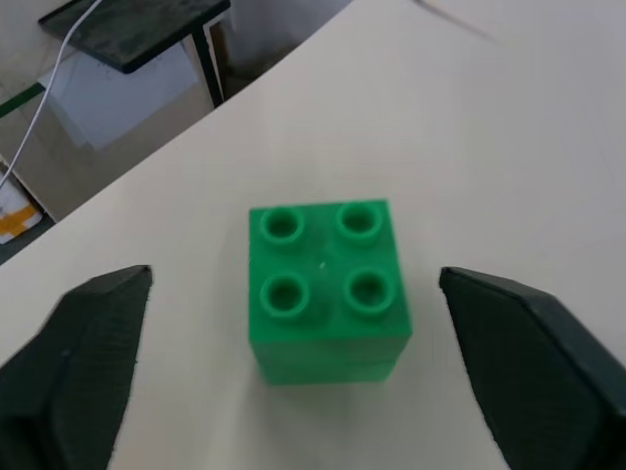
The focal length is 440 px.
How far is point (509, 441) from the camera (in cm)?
7.5
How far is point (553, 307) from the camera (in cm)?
7.1
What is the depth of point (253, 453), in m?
0.111
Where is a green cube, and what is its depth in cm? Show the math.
Location: (329, 290)
Edges: (248, 298), (403, 289)
Apparent span = sqrt((403 - 248)^2 + (298 - 289)^2) = 155 px
Real span: about 3.3 cm
Distance from the camera = focal length * real span / apparent span = 440 * 3.3 / 155 = 9.4 cm
